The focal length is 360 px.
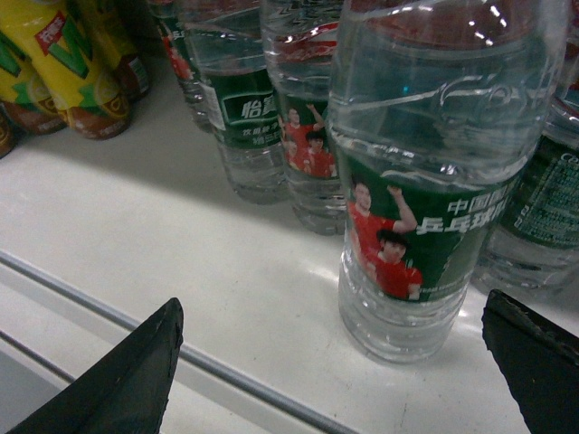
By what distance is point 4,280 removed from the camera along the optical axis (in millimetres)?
282

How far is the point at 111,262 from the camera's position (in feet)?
0.903

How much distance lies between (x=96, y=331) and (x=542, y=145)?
278mm

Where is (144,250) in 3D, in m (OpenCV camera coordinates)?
(-0.118, 0.020, 0.280)

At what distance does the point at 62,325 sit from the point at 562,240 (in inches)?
12.06

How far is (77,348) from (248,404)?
125 mm

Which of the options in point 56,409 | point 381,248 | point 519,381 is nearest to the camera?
point 56,409

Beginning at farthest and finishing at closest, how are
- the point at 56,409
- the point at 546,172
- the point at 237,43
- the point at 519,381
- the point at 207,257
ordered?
1. the point at 207,257
2. the point at 237,43
3. the point at 546,172
4. the point at 519,381
5. the point at 56,409

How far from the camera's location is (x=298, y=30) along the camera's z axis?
16.2cm

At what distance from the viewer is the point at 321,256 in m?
0.258

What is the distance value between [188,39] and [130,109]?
247 mm

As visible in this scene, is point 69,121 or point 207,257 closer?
point 207,257

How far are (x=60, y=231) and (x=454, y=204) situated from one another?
319mm

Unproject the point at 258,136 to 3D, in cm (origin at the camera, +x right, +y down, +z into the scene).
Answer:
(-2.5, -5.9, 24.2)

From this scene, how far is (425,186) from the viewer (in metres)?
0.092

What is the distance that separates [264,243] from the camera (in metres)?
0.272

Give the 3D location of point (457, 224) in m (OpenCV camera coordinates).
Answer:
(0.044, 0.000, 0.099)

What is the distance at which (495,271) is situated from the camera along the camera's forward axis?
20.4cm

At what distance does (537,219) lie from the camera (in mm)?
166

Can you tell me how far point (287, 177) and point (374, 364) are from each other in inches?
5.12

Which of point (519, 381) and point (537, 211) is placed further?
point (537, 211)

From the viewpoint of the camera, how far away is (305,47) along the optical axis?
16.5 cm

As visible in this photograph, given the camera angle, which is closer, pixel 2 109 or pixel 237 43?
pixel 237 43
